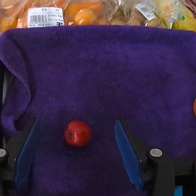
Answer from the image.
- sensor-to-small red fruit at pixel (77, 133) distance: 14.3 centimeters
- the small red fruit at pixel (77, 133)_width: 2.5 centimeters
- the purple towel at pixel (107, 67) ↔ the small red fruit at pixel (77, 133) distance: 10.5 centimeters
